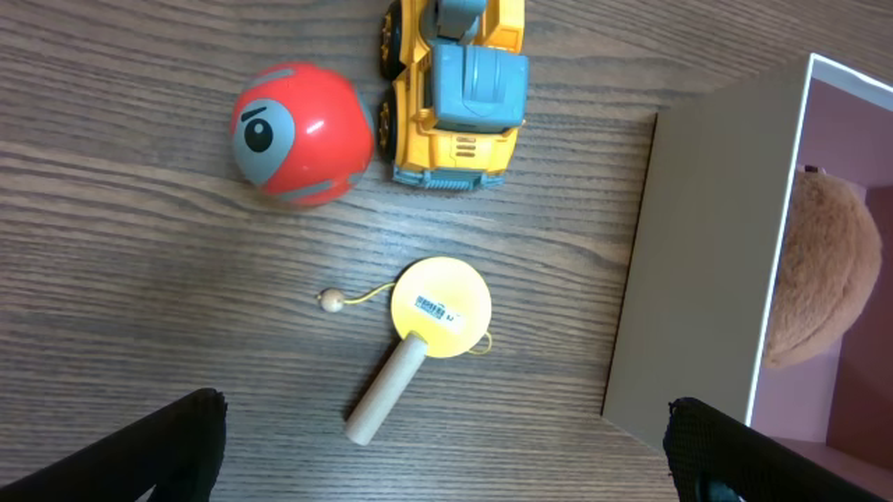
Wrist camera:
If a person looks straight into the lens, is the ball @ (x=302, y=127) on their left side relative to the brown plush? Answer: No
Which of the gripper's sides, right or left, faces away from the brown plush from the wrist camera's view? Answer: Left
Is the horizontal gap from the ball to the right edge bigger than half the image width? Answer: Yes
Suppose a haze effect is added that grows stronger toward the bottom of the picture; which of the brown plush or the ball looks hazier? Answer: The brown plush
